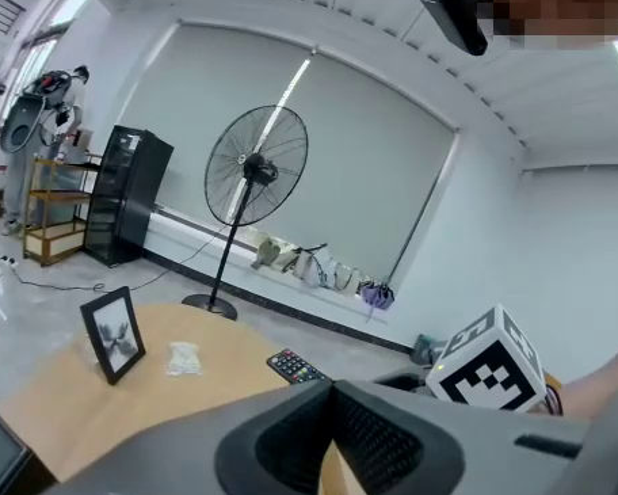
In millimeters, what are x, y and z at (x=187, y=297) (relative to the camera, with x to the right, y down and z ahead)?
(-930, 357, 1417)

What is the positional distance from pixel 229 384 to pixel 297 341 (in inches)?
47.25

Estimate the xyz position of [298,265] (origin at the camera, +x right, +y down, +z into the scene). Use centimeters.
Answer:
(-9.3, 15.7, 182.8)

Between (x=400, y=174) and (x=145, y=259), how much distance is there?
2668 millimetres

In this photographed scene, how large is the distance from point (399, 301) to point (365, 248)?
2.138 feet

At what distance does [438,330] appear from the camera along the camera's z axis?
194.2cm

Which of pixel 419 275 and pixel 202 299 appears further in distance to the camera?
pixel 419 275

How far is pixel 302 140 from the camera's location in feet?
4.28

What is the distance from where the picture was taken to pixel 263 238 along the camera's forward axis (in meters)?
2.01

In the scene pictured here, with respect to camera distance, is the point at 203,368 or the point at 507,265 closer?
the point at 203,368

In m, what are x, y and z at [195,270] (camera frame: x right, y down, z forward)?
(-1.057, 0.191, 1.789)

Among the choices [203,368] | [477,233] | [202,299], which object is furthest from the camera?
[477,233]

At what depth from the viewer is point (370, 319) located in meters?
1.92

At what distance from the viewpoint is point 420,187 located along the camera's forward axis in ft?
6.45

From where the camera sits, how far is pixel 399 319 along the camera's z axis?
1.92 m

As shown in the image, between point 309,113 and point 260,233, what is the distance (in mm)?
1271

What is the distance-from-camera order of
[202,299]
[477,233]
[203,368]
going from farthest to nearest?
[477,233], [202,299], [203,368]

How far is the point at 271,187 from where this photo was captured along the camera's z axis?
1.35m

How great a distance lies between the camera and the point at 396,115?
6.159 feet

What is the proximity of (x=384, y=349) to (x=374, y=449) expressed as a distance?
7.407 feet

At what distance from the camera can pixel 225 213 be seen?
1.89 m

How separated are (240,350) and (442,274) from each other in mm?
2099
